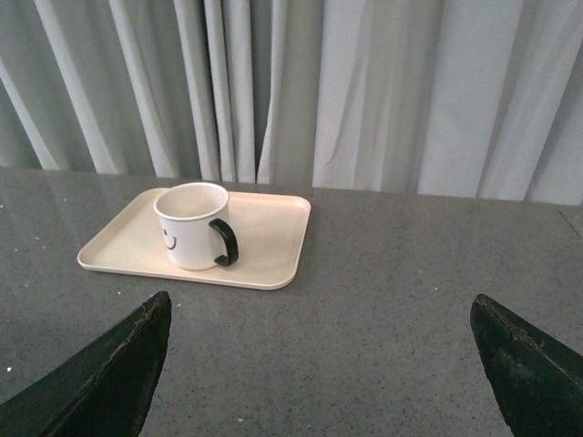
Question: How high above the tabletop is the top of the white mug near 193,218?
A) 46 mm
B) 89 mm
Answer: B

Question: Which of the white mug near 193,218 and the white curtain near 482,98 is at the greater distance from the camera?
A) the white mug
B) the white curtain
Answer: B

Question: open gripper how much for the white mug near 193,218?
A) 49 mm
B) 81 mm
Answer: B

